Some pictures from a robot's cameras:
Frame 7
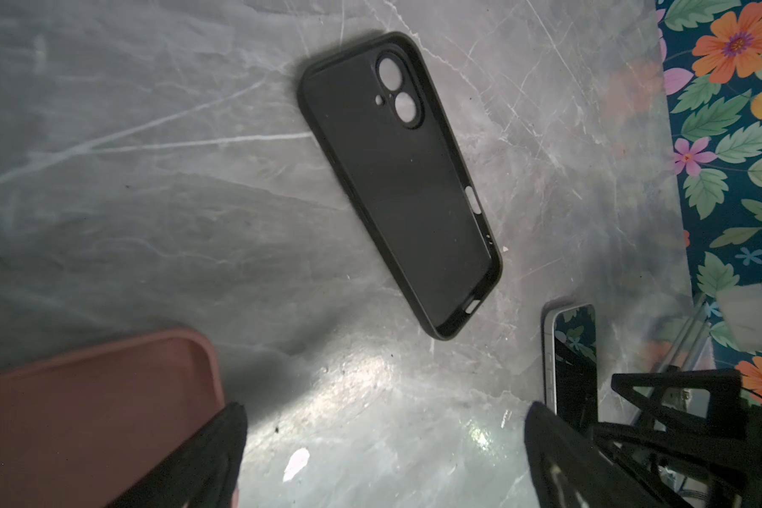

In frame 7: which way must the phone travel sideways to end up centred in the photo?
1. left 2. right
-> 1
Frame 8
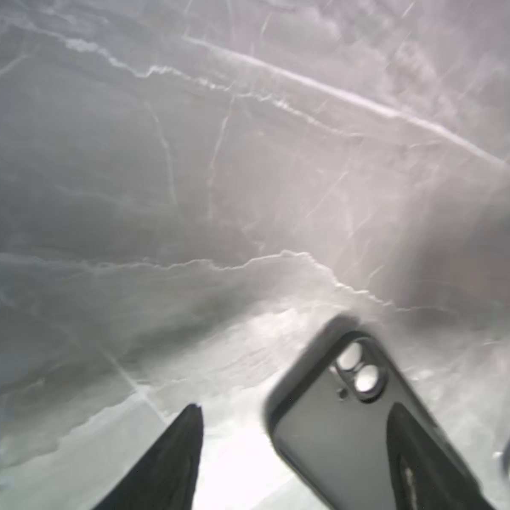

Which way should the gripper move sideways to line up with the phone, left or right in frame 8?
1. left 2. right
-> 2
